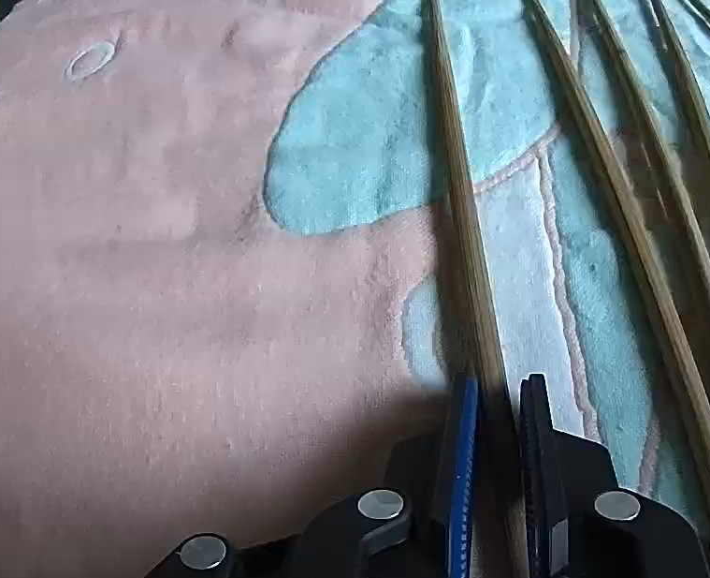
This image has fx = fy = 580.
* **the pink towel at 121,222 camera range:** 0.17 meters
